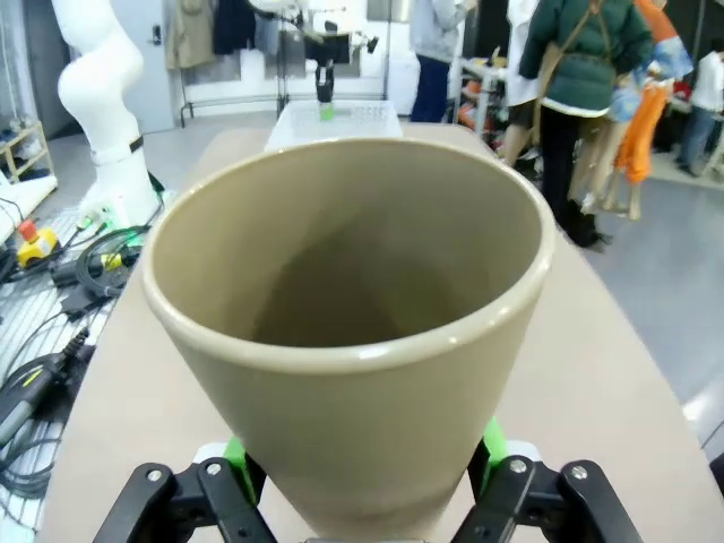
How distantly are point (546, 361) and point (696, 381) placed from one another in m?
1.708

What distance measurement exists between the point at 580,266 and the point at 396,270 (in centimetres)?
45.4

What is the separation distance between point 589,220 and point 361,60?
2580 mm

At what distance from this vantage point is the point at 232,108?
3.610 meters

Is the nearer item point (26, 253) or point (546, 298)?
point (546, 298)

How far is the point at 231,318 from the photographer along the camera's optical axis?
0.388ft

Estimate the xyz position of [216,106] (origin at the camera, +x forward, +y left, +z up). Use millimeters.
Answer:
(3576, 1437, 1742)

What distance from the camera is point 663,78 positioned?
59.24 inches

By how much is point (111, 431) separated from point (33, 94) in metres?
4.442

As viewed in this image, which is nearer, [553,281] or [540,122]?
[553,281]

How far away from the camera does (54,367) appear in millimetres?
447

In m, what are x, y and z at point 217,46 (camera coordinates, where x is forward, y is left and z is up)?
(3.133, 1.328, 2.170)

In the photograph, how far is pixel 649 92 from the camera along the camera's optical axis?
72.70 inches

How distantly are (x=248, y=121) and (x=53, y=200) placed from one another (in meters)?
1.858

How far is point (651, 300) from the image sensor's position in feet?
5.926

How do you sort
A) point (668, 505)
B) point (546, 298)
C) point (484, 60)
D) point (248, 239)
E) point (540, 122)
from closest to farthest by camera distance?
1. point (248, 239)
2. point (668, 505)
3. point (546, 298)
4. point (540, 122)
5. point (484, 60)

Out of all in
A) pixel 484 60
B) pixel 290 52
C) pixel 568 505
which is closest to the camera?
pixel 568 505

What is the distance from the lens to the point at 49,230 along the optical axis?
68.5 centimetres

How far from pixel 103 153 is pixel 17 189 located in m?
0.527

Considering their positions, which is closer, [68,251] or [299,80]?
[68,251]

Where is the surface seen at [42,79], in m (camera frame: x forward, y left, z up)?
(2.958, 3.404, 2.175)

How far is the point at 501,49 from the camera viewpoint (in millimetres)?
2901

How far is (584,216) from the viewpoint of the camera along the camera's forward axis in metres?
2.115
